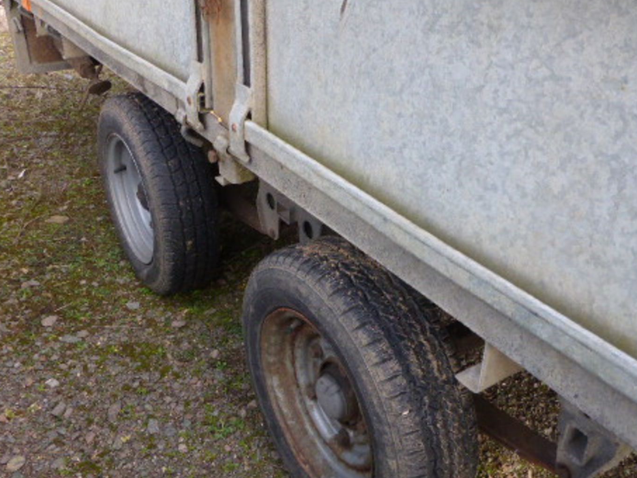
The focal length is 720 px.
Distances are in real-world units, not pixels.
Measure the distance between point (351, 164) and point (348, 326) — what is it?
0.41m

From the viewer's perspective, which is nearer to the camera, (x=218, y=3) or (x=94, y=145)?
(x=218, y=3)

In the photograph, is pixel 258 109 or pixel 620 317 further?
pixel 258 109

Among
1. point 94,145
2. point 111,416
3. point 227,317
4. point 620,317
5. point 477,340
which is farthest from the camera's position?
point 94,145

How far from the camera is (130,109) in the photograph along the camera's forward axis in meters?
3.11

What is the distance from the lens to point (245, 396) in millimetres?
2891

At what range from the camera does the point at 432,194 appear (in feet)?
4.99

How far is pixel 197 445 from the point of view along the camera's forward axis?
8.76ft

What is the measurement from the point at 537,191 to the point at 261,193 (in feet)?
4.61

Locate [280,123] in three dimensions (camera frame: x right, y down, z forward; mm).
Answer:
(-105, -324, 2032)

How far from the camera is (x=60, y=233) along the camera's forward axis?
399cm

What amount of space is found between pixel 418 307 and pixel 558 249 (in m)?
0.65

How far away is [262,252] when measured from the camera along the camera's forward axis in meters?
3.72

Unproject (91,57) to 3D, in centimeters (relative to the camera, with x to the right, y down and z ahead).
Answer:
(-120, -96, 388)

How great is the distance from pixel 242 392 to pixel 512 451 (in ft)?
4.20

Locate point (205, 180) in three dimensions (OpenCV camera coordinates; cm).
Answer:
(-46, -24, 299)

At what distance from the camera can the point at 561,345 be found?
1249 mm

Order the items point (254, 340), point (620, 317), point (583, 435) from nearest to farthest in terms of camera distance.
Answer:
point (620, 317), point (583, 435), point (254, 340)

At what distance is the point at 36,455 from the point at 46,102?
12.8ft

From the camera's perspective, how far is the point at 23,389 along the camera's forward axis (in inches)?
115

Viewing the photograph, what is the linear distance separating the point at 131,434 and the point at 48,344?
2.28 feet

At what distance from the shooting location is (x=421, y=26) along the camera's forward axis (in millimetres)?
1450

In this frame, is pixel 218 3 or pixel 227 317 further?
pixel 227 317
